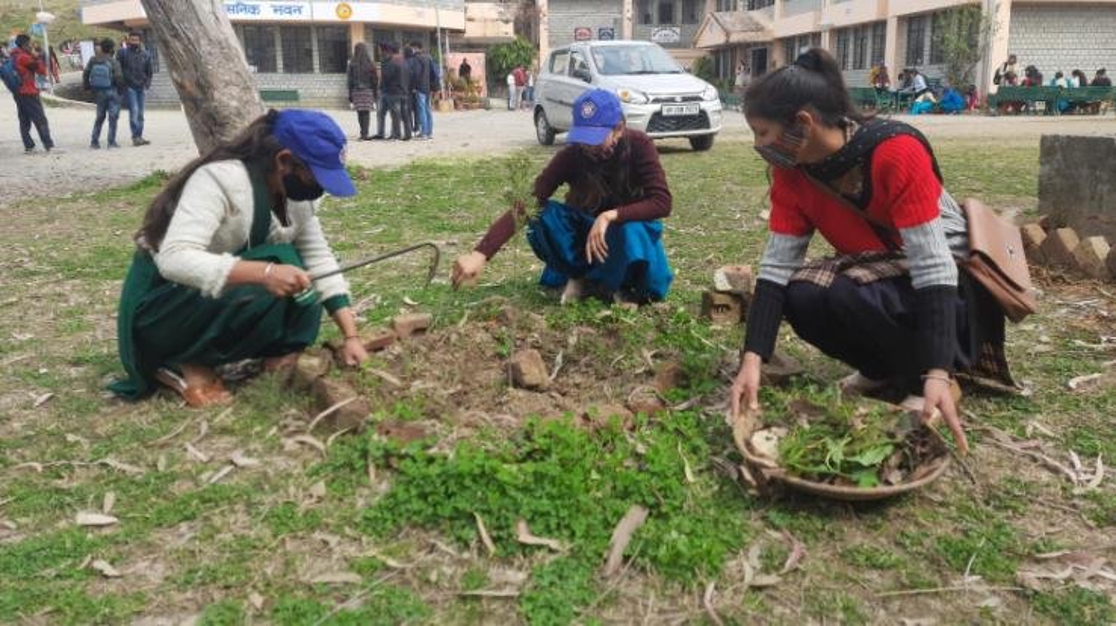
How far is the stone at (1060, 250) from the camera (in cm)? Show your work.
Edge pixels: (1064, 227), (1064, 268)
True size ≈ 24.0 cm
Size in pixels = 268 − 227 = 41 px
Focal length ≈ 910 px
Distance from the camera = focal length × true size / size in pixels = 910 × 24.0 / 41 = 532.7 cm
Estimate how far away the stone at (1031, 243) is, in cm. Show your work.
Edge pixels: (1030, 222), (1041, 264)
True size ≈ 25.8 cm
Size in pixels = √((1041 − 1030)² + (264 − 222)²) = 43 px
Distance from the camera = focal length × true size / size in pixels = 910 × 25.8 / 43 = 546.0 cm
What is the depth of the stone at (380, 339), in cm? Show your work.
Edge pixels: (363, 345), (397, 335)
True size ≈ 14.3 cm
Size in pixels = √((397 − 363)² + (345 − 335)²) = 35 px
Distance from the camera = focal length × true size / size in pixels = 910 × 14.3 / 35 = 371.8 cm
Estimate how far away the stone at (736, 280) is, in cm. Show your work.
Edge pixels: (712, 280), (754, 280)
True size ≈ 20.6 cm
Size in pixels = 754 − 712 = 42 px
Distance from the camera = focal length × true size / size in pixels = 910 × 20.6 / 42 = 446.3 cm
